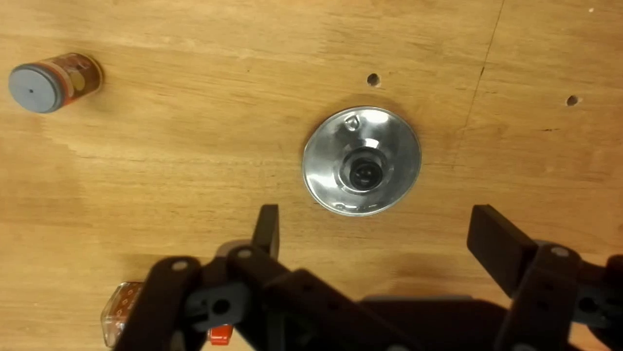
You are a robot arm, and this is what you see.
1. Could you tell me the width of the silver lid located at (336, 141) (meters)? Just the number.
0.094
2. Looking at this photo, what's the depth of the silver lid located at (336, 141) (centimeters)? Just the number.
27.1
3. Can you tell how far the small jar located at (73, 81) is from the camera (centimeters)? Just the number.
21.7
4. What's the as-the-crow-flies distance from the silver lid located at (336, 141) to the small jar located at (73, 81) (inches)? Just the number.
6.9
